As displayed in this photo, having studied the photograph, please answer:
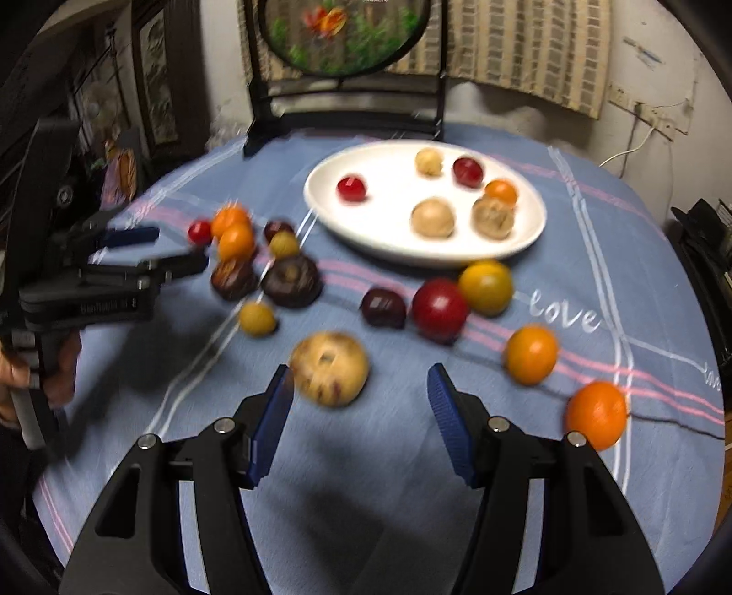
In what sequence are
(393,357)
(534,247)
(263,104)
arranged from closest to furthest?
1. (393,357)
2. (534,247)
3. (263,104)

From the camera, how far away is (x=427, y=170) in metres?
0.317

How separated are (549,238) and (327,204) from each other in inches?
9.40

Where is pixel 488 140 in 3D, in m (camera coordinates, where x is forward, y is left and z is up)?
(0.424, -0.233, 0.293)

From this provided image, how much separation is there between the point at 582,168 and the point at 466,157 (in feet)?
0.975

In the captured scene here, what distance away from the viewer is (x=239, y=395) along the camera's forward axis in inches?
6.47

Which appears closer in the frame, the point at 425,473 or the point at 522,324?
the point at 425,473

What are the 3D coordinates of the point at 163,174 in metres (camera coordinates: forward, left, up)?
(1.389, 1.326, 0.827)

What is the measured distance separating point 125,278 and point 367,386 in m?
0.152

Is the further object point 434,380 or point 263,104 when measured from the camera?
point 263,104

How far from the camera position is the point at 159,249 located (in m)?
0.269

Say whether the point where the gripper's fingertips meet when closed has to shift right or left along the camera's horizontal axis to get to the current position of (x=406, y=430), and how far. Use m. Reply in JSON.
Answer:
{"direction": "right", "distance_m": 0.024}

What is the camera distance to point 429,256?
0.191m

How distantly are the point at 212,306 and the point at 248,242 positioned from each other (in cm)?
6.6

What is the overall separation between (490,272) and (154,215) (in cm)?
43.6

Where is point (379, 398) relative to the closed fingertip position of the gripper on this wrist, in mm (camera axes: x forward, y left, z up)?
(32, -9, -23)

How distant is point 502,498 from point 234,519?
0.058m

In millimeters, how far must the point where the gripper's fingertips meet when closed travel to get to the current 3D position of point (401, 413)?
45

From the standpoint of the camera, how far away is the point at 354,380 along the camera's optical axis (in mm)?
146

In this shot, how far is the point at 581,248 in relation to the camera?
9.13 inches

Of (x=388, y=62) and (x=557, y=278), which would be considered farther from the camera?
(x=388, y=62)

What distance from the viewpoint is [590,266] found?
0.215 meters

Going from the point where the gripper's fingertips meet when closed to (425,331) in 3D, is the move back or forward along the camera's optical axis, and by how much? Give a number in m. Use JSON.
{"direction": "forward", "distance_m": 0.046}

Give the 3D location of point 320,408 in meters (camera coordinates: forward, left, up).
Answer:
(0.159, 0.026, -0.066)

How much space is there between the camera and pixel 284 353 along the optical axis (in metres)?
0.186

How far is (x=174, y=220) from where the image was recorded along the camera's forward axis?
0.306m

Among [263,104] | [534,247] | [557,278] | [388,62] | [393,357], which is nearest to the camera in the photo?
[393,357]
